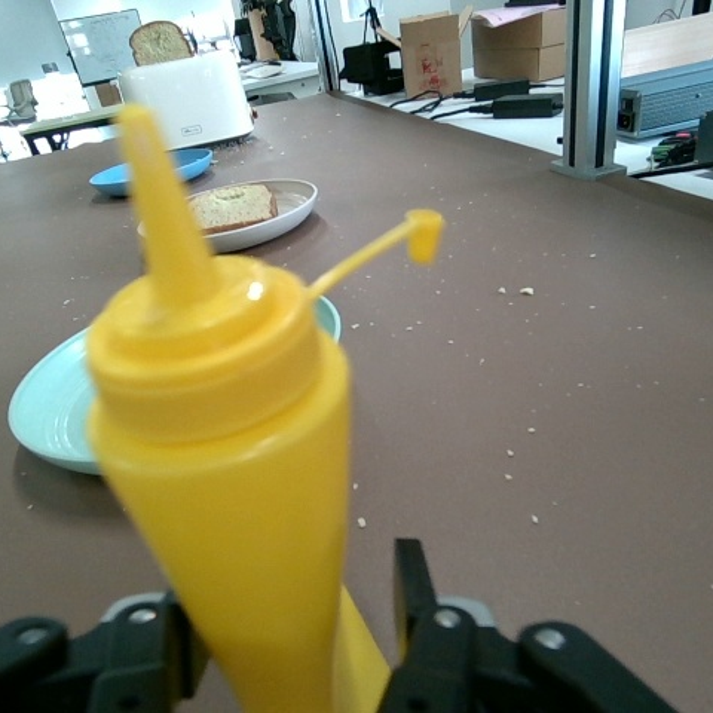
Input: Suppose the yellow plastic squeeze bottle at (220, 415) gets bumped rightward in the photo. Does that move it toward the centre?
Output: yes
Input: Which side edge, right or left, could the mint-green plate at (52, 400) reach only after the longer sideways trip?
Output: right
